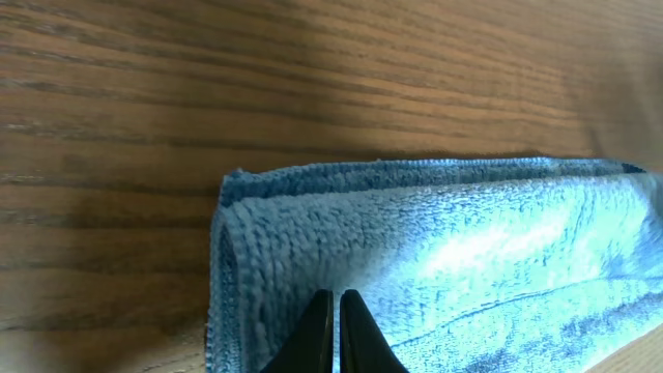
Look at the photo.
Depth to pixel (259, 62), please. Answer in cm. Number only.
11.4

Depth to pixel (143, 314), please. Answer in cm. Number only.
9.5

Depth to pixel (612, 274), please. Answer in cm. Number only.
19.8

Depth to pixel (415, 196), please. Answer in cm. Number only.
11.9

